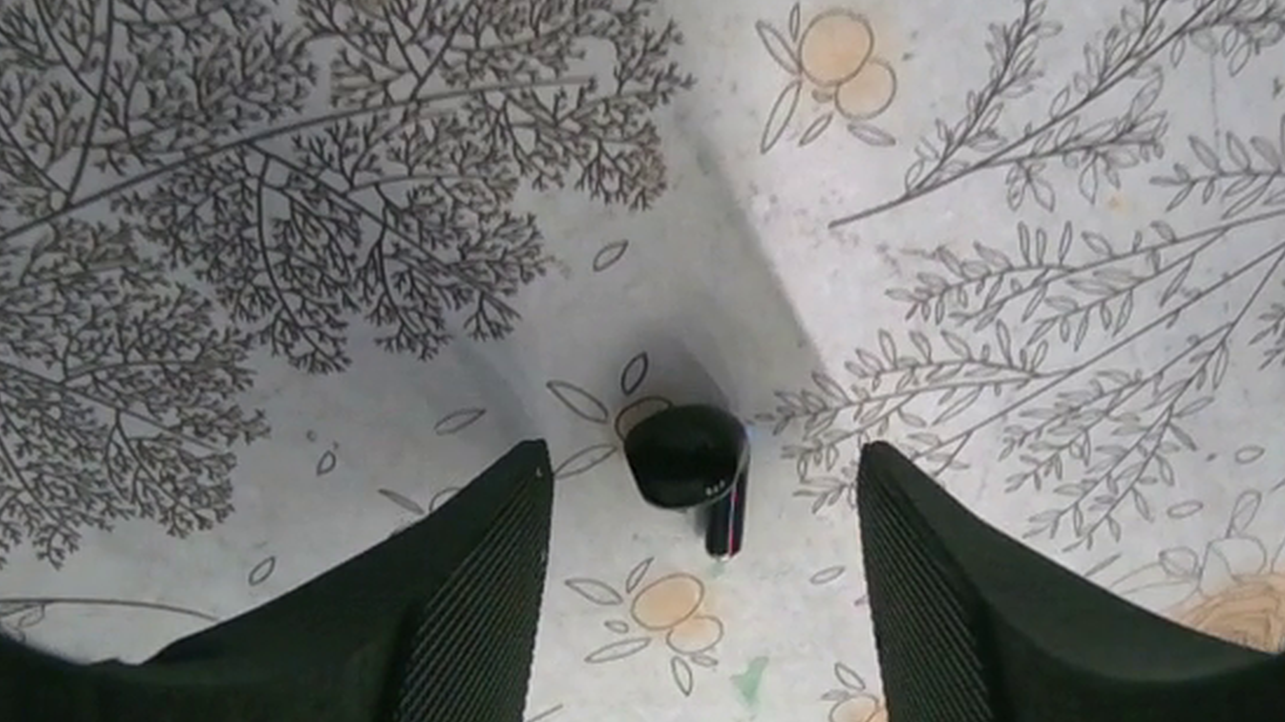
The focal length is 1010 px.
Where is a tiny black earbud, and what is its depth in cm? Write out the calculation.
Pixel: (688, 441)
Opposite edges: (636, 481), (744, 481)
Size in pixels = 744 - 636 = 108 px
True size ≈ 1.7 cm
Distance from the camera = focal length * true size / size in pixels = 1010 * 1.7 / 108 = 15.9 cm
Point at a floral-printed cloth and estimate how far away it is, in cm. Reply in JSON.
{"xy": [294, 172], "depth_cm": 12.4}
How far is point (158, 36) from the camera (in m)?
0.113
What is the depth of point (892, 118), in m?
0.140
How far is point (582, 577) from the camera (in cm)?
16.4
